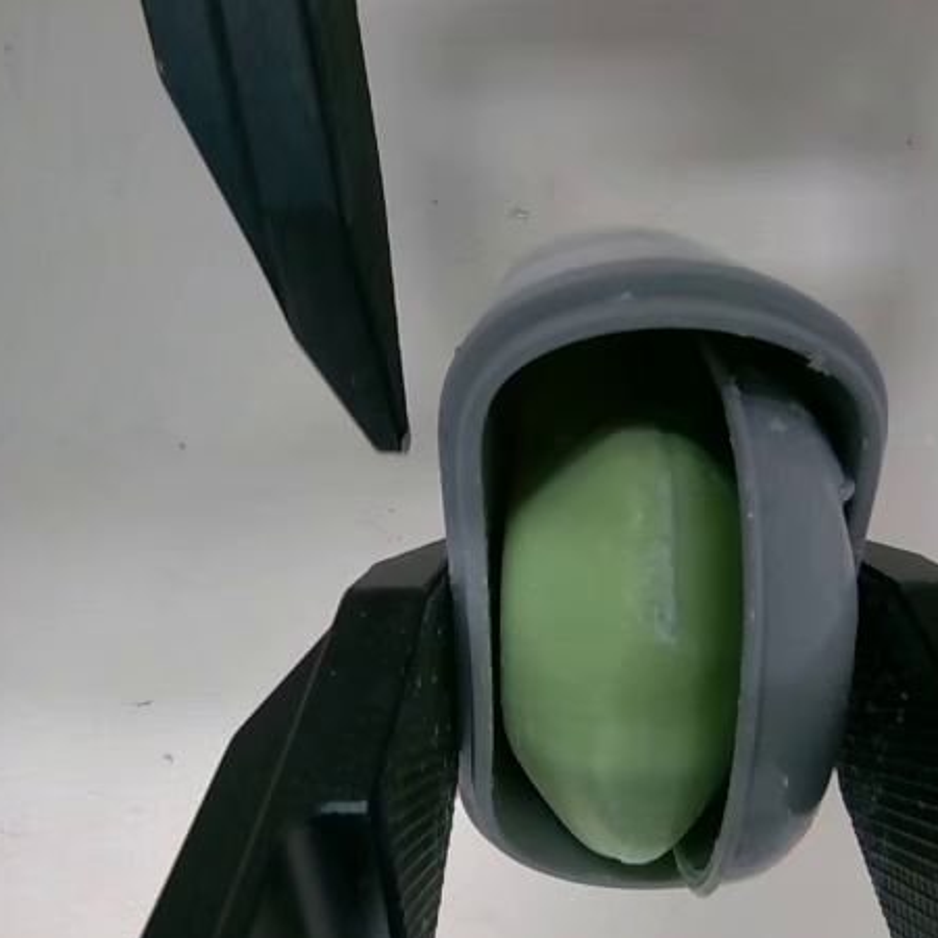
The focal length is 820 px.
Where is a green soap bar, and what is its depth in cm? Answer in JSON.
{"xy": [622, 599], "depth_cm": 6.6}
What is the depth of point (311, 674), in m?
0.066
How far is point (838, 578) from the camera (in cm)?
6.7
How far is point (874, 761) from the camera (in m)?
0.074
